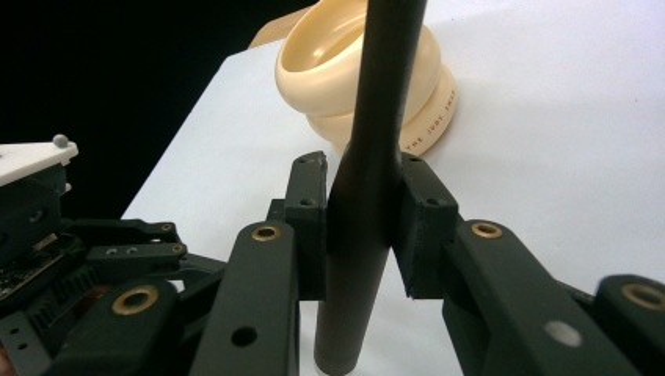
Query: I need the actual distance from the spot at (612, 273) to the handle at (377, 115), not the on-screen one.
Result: Around 5.8 inches.
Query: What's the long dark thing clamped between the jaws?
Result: a dark tapered rod or handle
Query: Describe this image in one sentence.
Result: A dark two-jaw robot gripper holds a dark, tapered rod over a white surface, with a cream rounded object behind it and part of another mechanism at left.
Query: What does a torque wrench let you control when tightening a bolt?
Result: the tightening torque applied
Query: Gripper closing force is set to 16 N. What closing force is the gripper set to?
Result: 16 N
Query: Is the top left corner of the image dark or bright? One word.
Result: Dark
